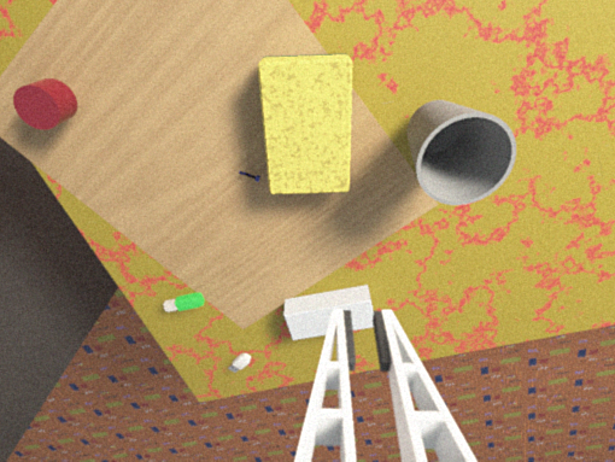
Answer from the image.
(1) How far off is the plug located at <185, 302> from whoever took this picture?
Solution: In camera coordinates, the plug located at <185, 302> has a depth of 44.6 centimeters.
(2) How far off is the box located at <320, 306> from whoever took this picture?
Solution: In camera coordinates, the box located at <320, 306> has a depth of 43.5 centimeters.
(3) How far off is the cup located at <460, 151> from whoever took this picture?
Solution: In camera coordinates, the cup located at <460, 151> has a depth of 34.4 centimeters.
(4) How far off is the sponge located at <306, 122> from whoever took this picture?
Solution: In camera coordinates, the sponge located at <306, 122> has a depth of 31.7 centimeters.
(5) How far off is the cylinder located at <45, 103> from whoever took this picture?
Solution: In camera coordinates, the cylinder located at <45, 103> has a depth of 31.4 centimeters.
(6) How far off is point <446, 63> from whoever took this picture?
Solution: In camera coordinates, point <446, 63> has a depth of 32.5 centimeters.
